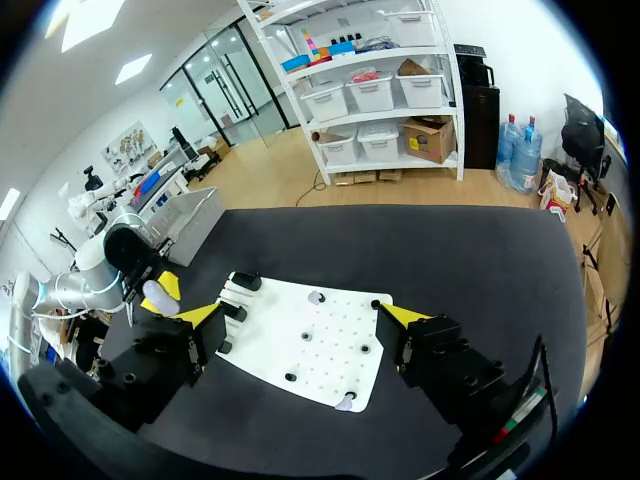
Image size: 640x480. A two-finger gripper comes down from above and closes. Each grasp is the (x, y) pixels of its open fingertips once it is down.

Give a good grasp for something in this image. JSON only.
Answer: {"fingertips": [[333, 395], [362, 406]]}

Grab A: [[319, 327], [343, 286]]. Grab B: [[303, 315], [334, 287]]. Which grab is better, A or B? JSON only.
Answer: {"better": "B", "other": "misses"}

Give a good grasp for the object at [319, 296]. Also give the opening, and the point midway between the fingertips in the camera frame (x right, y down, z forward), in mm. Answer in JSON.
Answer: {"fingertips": [[306, 320], [329, 281]], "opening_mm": 66, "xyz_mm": [15, 94, 284]}

